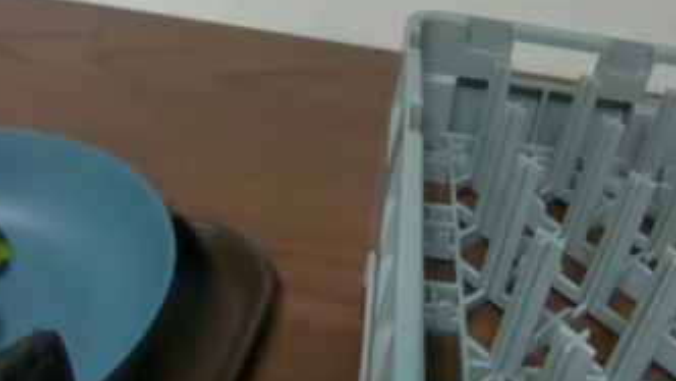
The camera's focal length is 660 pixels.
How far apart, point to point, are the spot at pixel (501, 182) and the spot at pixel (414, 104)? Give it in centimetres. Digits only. 8.1
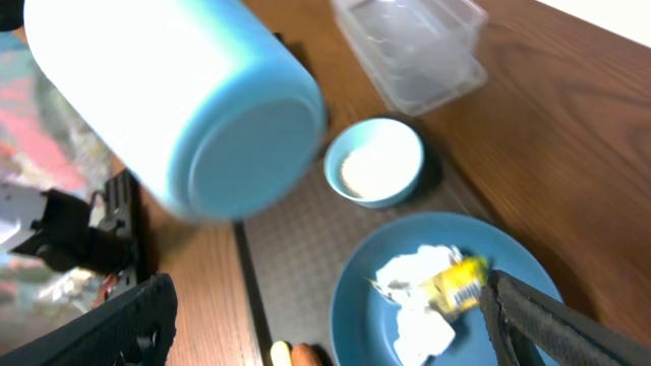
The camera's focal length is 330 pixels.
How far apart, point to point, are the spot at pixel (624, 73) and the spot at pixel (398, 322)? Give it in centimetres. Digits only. 40.3
